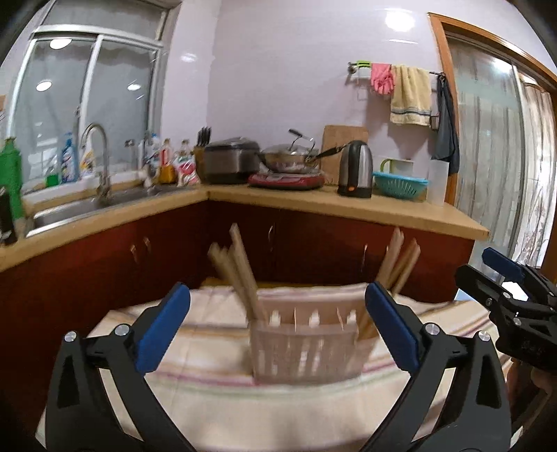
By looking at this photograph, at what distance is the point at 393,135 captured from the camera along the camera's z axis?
1.00 meters

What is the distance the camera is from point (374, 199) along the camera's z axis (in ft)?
2.68

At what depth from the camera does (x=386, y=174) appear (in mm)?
842

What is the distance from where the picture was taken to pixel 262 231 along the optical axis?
33.43 inches

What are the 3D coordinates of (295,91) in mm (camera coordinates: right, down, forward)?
(107, -849, 1173)

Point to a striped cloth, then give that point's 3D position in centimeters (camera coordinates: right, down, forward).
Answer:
(215, 375), at (-10.5, 25.2, 28.2)

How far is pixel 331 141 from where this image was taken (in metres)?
1.14

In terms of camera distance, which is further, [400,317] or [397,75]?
[397,75]

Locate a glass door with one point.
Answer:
(501,156)

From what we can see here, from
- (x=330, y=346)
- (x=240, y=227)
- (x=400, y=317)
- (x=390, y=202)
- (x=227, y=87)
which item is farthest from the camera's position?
(x=227, y=87)

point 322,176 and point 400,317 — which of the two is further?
point 322,176

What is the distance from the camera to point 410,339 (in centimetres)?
6.5

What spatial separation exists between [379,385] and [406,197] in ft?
2.72

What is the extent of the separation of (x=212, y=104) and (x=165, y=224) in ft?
4.00

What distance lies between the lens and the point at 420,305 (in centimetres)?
48.7

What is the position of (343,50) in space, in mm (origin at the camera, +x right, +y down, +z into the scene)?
(404, -1081, 953)

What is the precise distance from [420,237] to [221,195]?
0.78 meters

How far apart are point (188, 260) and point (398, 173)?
40.93 inches

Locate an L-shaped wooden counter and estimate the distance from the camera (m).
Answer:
(348, 205), 0.685 m

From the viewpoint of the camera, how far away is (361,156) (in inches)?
29.70

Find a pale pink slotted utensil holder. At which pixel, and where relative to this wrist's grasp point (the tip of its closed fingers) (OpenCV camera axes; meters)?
[306, 344], offset (0.035, 0.113, 0.104)
